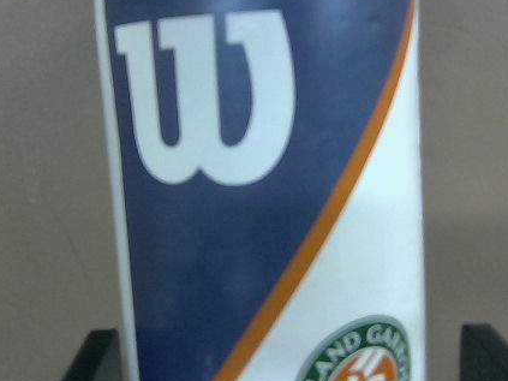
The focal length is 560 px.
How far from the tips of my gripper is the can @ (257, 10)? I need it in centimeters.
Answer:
10.2
